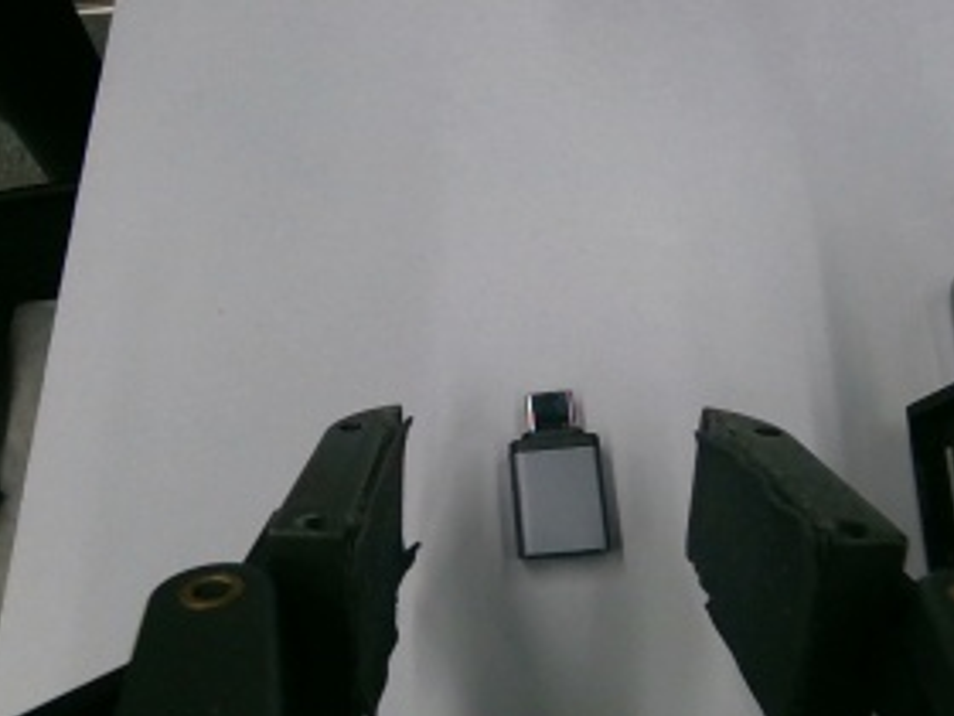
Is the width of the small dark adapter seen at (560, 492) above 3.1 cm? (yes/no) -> No
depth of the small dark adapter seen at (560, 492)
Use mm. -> 114 mm
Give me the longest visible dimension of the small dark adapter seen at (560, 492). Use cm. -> 2.7 cm
